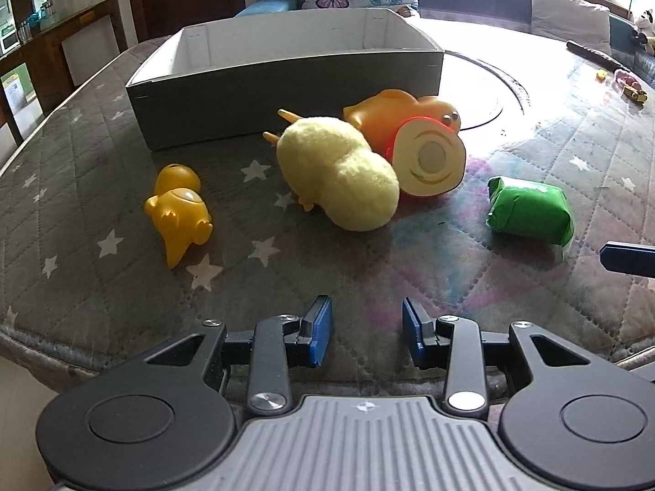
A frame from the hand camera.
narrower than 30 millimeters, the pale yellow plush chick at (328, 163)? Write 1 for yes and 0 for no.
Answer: 0
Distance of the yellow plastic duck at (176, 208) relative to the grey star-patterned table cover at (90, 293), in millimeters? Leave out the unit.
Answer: 96
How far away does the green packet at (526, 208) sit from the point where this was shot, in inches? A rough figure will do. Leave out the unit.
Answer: 8
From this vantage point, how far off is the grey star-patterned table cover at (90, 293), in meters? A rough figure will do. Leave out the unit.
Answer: 0.17
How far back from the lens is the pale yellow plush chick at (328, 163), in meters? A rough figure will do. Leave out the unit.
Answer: 0.19
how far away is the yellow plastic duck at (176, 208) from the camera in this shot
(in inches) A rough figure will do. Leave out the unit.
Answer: 7
